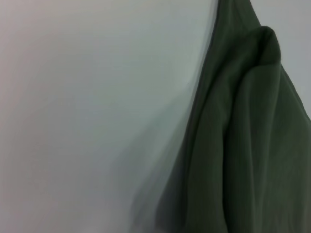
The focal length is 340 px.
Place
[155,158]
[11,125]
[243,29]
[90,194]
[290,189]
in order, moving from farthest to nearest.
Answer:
[290,189]
[243,29]
[155,158]
[90,194]
[11,125]

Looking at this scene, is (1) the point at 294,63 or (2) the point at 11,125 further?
(1) the point at 294,63

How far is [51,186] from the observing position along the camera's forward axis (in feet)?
0.426

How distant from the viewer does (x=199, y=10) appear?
0.720 feet

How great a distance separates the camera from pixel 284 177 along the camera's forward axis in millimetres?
299

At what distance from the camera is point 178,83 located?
0.197 metres

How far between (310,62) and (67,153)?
0.375m

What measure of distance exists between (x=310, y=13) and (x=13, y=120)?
413 millimetres

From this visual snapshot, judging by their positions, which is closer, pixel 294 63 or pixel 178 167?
pixel 178 167

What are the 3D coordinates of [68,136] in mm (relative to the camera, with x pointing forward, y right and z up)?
(136, -35, -8)

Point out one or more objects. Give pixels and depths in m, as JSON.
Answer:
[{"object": "pale worktop", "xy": [71, 127], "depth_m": 0.137}, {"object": "shirt", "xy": [252, 155], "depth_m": 0.228}]

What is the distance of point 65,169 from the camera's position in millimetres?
135

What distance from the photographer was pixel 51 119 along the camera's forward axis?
13.1 cm

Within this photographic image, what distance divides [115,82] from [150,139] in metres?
0.037

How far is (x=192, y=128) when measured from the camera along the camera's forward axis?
20.3 cm

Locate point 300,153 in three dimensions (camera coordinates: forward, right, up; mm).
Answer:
(314, 135, -34)

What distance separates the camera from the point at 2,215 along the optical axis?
115 millimetres

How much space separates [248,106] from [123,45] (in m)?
0.103
